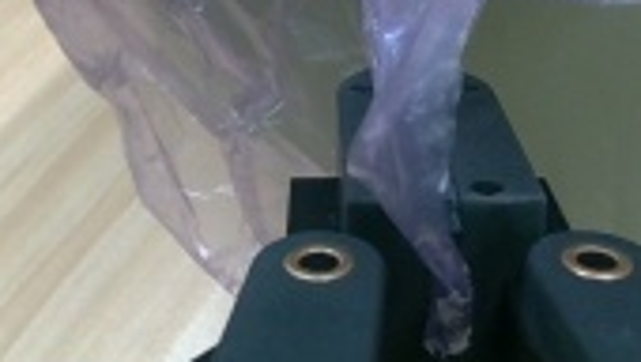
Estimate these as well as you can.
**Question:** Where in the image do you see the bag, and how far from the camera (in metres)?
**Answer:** x=412, y=141, 0.090 m

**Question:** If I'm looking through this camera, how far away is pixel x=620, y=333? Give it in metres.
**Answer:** 0.066 m

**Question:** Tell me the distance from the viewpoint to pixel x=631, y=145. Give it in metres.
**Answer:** 0.166 m

